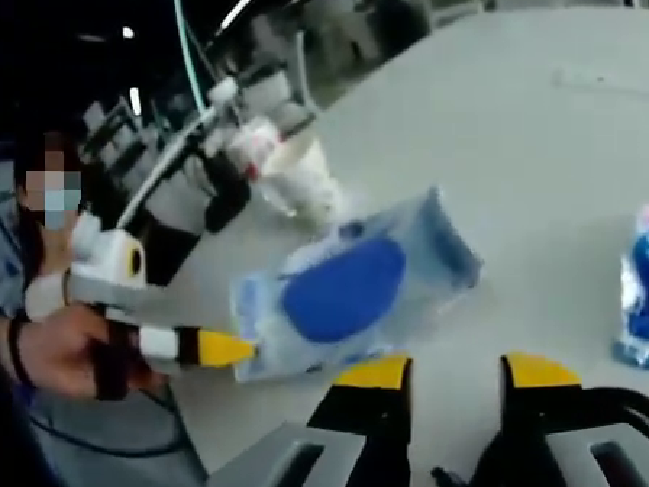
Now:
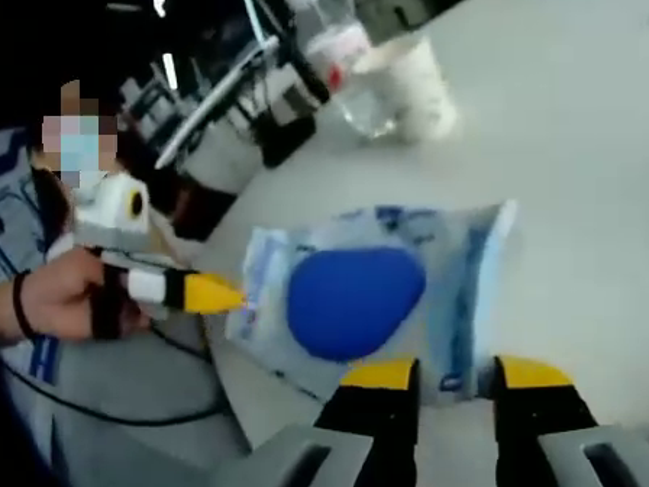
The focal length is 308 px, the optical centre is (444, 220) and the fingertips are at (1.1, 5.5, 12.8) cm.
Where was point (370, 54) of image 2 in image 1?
[277, 150]
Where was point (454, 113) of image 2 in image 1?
[344, 201]
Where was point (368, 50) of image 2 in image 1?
[276, 144]
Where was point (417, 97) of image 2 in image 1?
[311, 194]
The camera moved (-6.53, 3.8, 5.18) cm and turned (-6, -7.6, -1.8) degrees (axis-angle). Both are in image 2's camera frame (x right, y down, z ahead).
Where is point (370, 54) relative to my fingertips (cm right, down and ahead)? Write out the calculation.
In image 1: (277, 150)
Lens distortion: too large to triangulate
Depth ≈ 23.8 cm
Right of the camera ≈ -6.6 cm
Down from the camera ≈ -14.6 cm
Offset = (right, down, depth) − fingertips = (-6.6, -14.6, 23.8) − (1.1, 5.5, 12.8) = (-7.7, -20.1, 11.0) cm
Between the fingers? no
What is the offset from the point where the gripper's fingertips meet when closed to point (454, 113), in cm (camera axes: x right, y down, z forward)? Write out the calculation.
In image 1: (344, 201)
Lens distortion: small
Corrected for the turn = (344, 201) rotated by (6, 7.6, 1.8) degrees = (388, 167)
Parallax in x = 388 − 454 = -66 px
Pixels from centre = 388 − 444 = -56 px
Depth = (focal length × move right − pixels from centre × move ahead) / parallax = (308 × (-6.53) − (-56) × 5.18) / (-66) = (-2011.24 − (-290.08)) / (-66) = -1721.16 / (-66) = 26.1 cm
Right of the camera ≈ 0.8 cm
Down from the camera ≈ -9.4 cm
Offset = (right, down, depth) − fingertips = (0.8, -9.4, 26.1) − (1.1, 5.5, 12.8) = (-0.3, -14.9, 13.3) cm
Between the fingers? no
